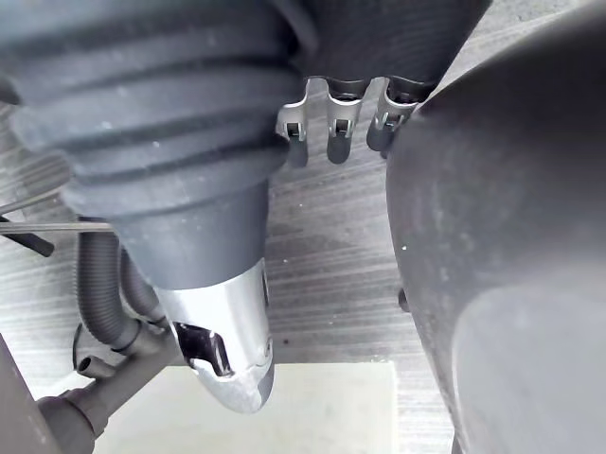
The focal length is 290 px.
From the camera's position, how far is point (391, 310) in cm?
60.2

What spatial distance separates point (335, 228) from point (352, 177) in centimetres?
11.0

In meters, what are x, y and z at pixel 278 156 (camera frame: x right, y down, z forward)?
(-0.003, -0.016, 0.056)

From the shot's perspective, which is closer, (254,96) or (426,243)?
(254,96)

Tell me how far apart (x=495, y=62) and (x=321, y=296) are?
0.60 meters

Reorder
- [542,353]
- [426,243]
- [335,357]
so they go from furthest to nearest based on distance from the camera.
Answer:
[335,357] > [426,243] > [542,353]

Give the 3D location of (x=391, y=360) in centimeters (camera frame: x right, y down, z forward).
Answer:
(20.8, 26.5, 61.7)

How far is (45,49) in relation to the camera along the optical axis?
0.04 metres

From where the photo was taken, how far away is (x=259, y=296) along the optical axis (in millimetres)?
68

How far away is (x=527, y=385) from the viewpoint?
2.58 inches

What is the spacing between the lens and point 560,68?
0.154 feet

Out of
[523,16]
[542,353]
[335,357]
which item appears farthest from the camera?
[335,357]

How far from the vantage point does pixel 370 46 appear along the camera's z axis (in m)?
0.07

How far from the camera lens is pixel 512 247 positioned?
0.212 feet

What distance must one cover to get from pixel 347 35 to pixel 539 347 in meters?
0.08

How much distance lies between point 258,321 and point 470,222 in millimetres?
61

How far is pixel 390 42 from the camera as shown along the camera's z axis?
2.62 inches

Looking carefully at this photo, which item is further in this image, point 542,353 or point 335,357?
point 335,357

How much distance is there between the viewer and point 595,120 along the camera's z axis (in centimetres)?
4.2

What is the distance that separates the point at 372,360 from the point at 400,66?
65.2 cm

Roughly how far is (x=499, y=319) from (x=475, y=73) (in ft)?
0.20

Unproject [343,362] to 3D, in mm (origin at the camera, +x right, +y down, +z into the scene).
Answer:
(109, 283, 648)

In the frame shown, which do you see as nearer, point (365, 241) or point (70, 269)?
point (365, 241)
